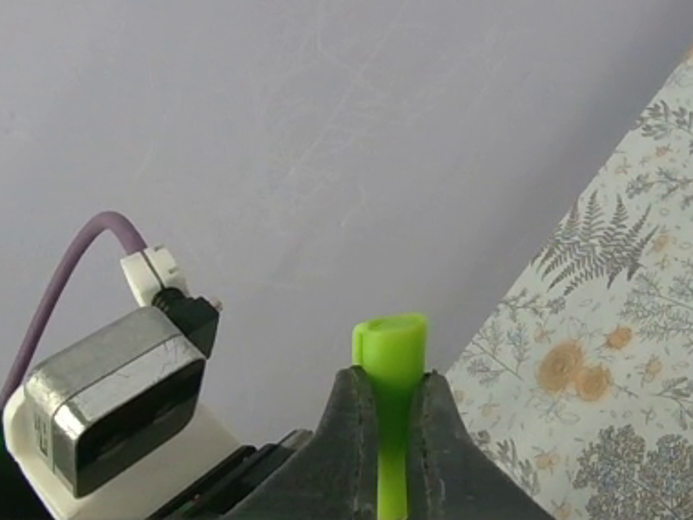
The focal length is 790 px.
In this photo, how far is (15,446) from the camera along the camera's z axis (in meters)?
0.222

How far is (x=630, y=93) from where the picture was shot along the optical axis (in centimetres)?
73.2

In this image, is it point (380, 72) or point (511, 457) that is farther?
point (380, 72)

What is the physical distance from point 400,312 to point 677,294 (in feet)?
0.888

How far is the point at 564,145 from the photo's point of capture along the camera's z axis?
0.732m

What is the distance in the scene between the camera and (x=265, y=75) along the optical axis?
2.117 feet

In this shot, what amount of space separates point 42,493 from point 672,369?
1.372 ft

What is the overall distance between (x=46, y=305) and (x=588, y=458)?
36.1cm

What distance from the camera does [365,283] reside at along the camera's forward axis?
0.724 m

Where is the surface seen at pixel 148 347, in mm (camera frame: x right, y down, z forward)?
(-53, 24, 219)

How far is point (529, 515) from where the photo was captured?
0.080 meters

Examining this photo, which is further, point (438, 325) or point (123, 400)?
point (438, 325)

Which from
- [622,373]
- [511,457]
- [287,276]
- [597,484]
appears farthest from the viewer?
[287,276]

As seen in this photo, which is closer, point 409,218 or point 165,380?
point 165,380

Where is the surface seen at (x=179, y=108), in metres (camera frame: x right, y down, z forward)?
(-0.129, -0.118, 0.637)

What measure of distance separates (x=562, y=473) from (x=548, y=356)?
106 mm

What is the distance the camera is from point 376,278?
2.379 ft

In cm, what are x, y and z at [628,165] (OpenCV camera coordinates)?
(24.2, -8.1, 66.5)

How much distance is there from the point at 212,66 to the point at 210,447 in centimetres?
43.7

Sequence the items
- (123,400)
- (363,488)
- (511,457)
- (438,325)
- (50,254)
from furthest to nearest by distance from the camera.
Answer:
(438,325), (50,254), (511,457), (123,400), (363,488)

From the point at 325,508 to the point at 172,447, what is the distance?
178 mm

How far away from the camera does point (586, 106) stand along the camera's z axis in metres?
0.725

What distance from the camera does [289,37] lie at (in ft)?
2.100
